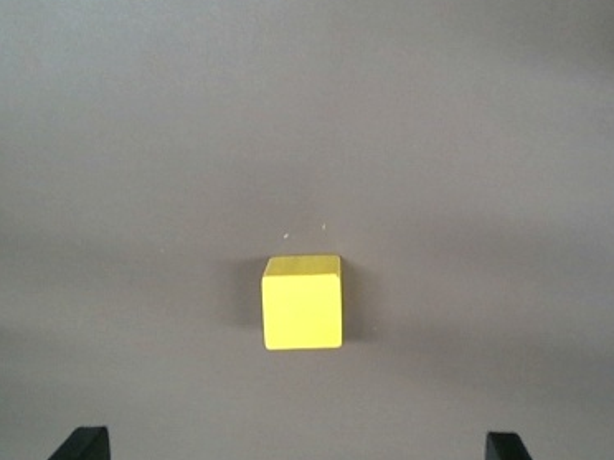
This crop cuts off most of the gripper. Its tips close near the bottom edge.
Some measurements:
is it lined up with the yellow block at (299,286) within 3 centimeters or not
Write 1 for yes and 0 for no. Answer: 1
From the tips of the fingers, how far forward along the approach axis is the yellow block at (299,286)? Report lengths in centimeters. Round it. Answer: Around 24 centimeters forward.
